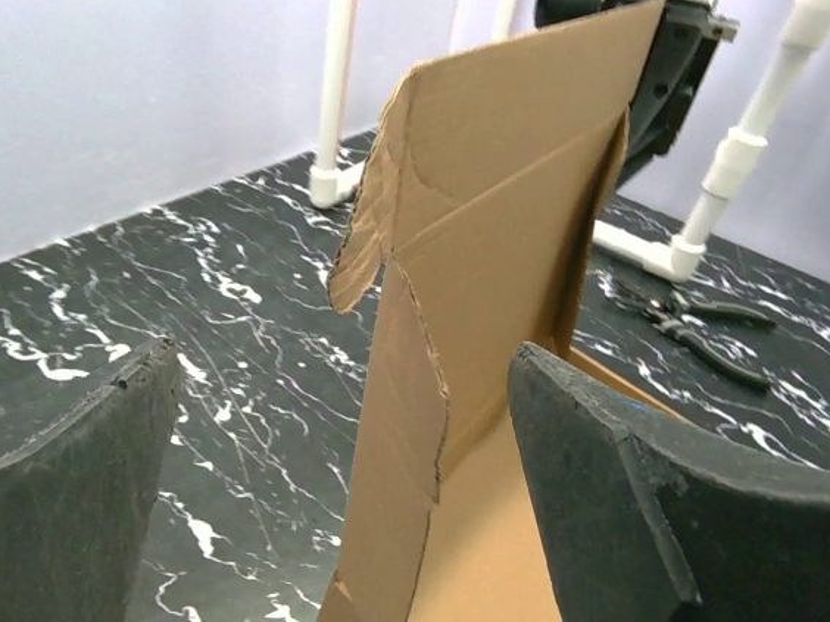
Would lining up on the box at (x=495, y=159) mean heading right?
Yes.

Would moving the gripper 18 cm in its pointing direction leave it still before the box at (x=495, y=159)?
No.

